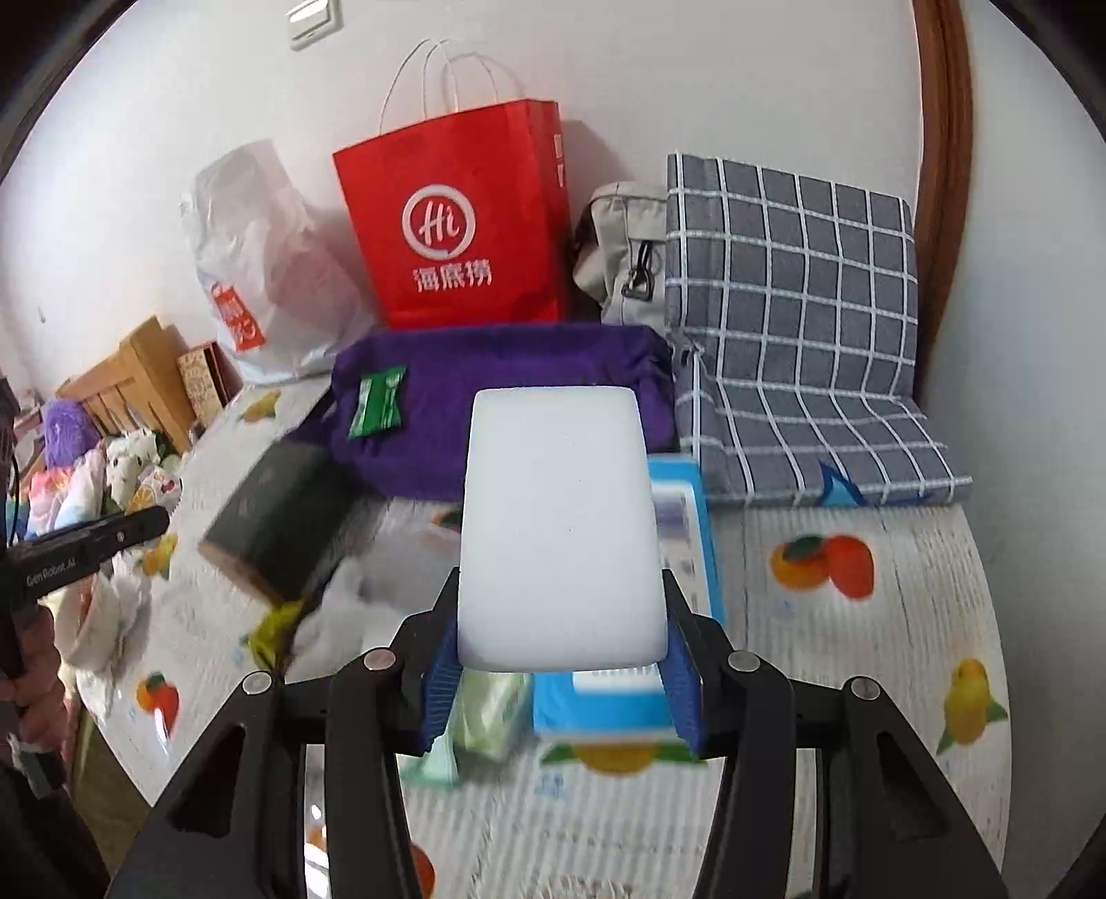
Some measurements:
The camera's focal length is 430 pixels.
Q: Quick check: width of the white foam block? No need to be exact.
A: about 5 cm
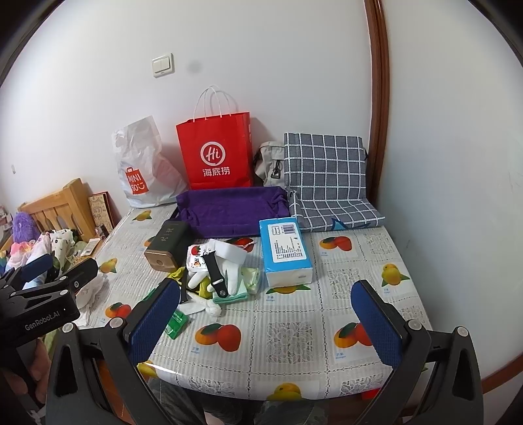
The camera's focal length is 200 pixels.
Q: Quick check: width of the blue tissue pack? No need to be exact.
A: about 9 cm
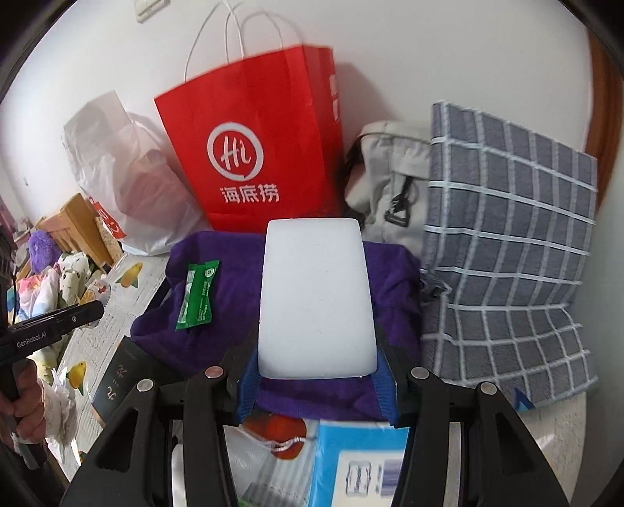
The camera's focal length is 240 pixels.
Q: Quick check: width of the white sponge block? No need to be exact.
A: about 5 cm
